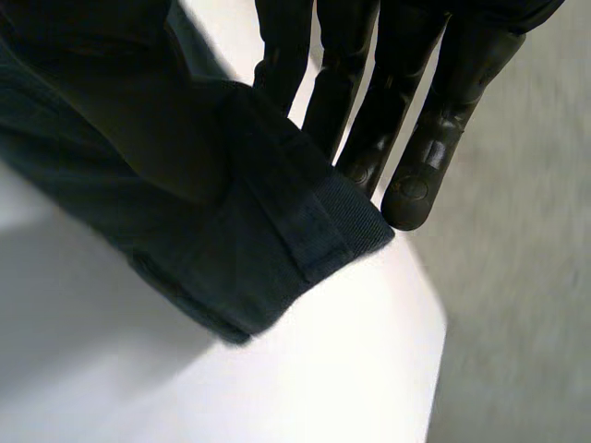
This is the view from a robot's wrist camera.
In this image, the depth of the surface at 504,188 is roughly 573 mm.
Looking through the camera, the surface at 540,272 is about 578 mm away.
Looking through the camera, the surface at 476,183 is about 591 mm away.
